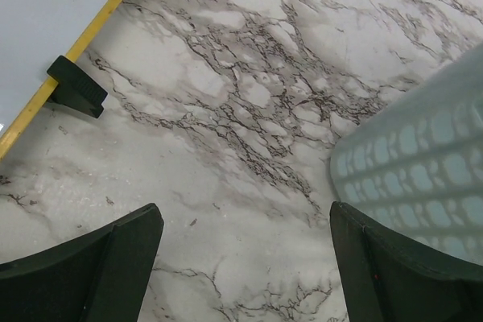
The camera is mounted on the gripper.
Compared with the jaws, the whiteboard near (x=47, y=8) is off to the left.
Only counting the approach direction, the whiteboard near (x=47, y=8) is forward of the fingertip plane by 10.0cm.
